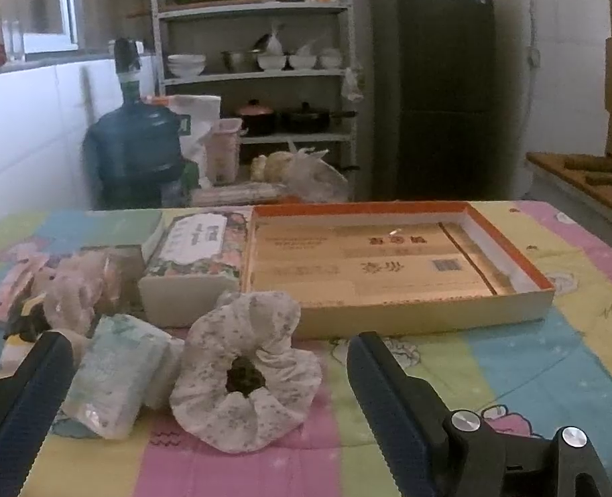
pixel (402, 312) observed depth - 33.3 cm.
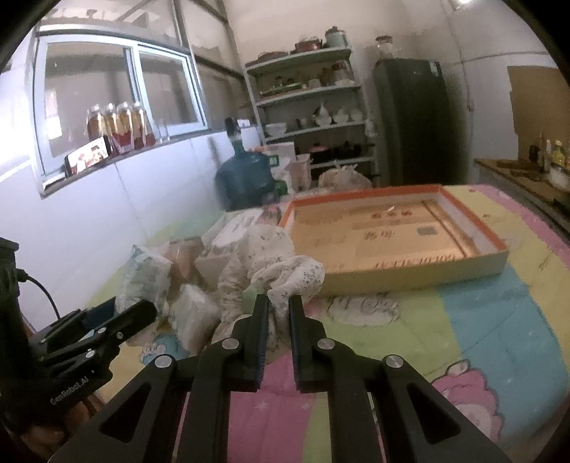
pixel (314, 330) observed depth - 8.7 cm.
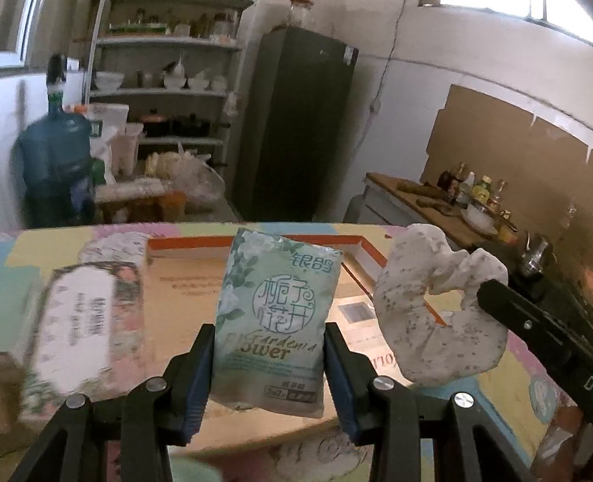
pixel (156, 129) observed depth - 157.4 cm.
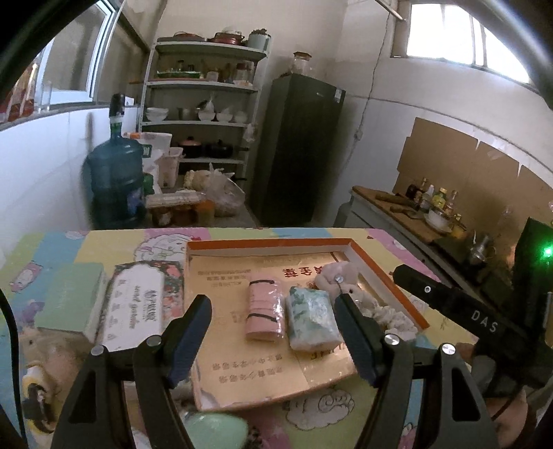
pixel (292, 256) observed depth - 35.4 cm.
